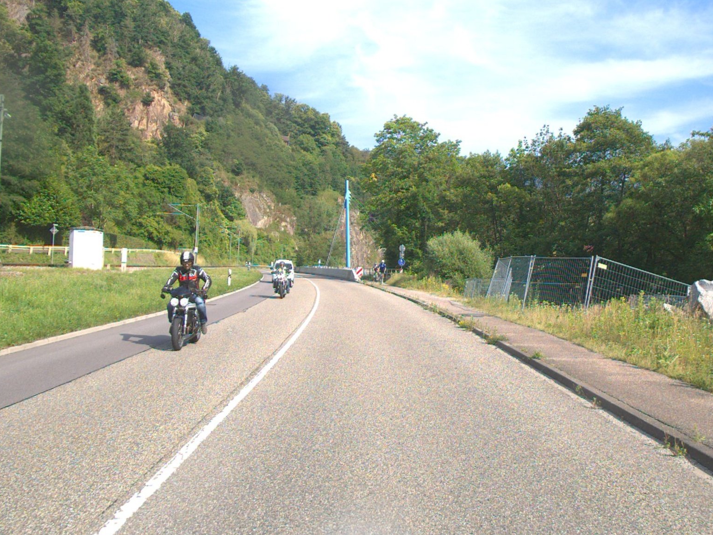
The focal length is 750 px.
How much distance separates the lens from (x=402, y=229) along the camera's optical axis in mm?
69613

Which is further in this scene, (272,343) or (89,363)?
(272,343)

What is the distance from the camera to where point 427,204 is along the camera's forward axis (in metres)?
69.8

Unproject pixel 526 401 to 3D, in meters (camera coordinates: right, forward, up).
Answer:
(1.97, 8.61, -1.49)

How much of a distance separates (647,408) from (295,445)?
3.70 metres

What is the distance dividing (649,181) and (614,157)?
22.9 ft

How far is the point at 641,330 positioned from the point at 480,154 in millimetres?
57115

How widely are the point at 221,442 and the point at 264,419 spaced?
0.98 m

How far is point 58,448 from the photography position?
6.36m

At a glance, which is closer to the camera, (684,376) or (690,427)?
(690,427)

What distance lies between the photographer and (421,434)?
22.7ft

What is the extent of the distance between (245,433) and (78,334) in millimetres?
9786

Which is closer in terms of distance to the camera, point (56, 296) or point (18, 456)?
point (18, 456)

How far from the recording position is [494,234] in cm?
6939

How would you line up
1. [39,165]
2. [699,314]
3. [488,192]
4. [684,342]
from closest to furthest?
[684,342] → [699,314] → [39,165] → [488,192]

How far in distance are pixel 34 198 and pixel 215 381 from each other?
62602mm

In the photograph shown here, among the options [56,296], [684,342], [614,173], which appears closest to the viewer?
[684,342]

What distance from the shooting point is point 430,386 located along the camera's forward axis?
964cm

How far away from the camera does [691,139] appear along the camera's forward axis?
3552 cm

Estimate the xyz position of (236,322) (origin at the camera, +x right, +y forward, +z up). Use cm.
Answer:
(-320, 2012, -139)

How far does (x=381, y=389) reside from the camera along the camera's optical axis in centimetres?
941

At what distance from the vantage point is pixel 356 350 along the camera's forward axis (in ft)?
45.0

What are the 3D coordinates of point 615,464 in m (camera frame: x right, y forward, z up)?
(2.03, 5.79, -1.47)
